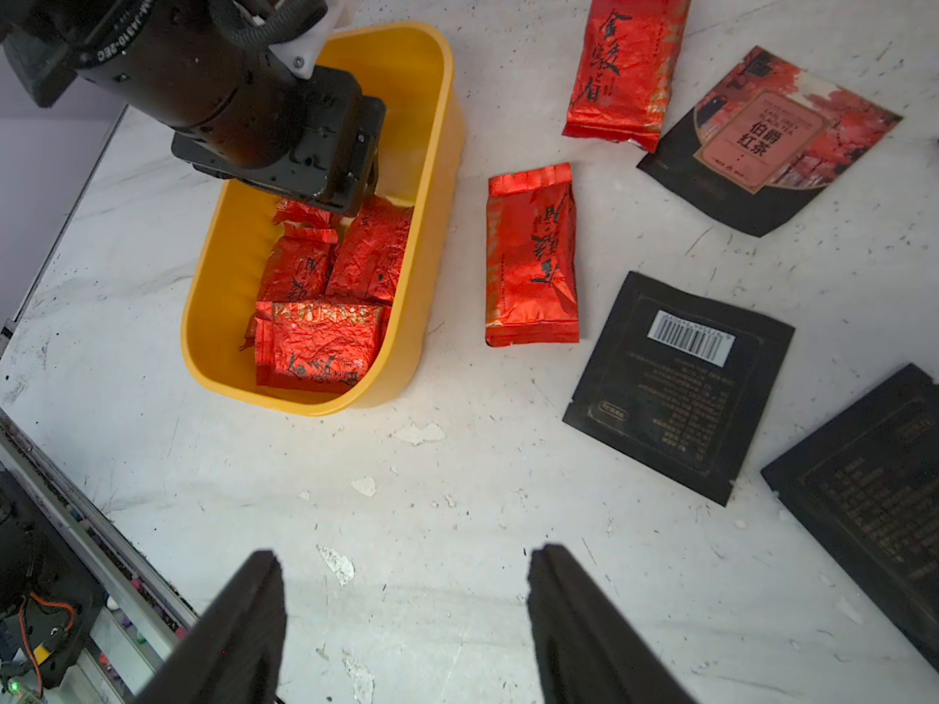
**Question:** Does dragging the red foil sachet at 639,6 leftward take it away from the middle of the image?
**Answer:** no

**Question:** Suppose the red foil sachet at 639,6 gets flicked horizontally so it crosses the whole picture before leaving. Does it go left or right?
**Answer:** left

